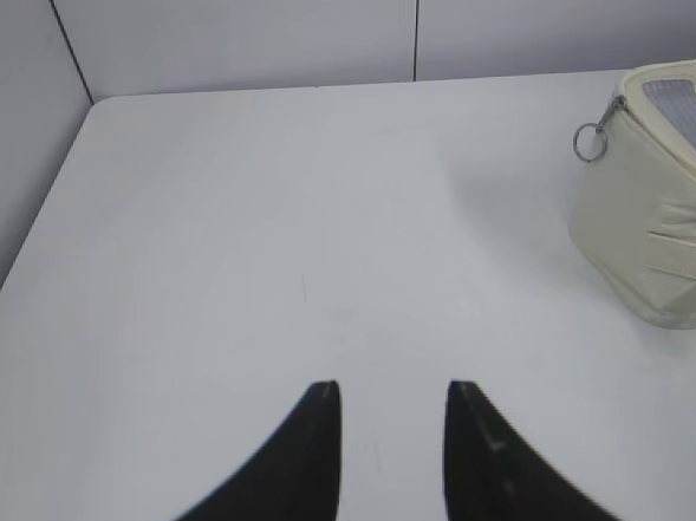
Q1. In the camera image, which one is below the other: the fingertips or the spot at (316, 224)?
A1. the fingertips

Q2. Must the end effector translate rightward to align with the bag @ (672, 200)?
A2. yes

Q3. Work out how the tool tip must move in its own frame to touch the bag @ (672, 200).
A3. 190 mm to the right, 26 mm down, 275 mm forward

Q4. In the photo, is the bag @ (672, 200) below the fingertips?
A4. no

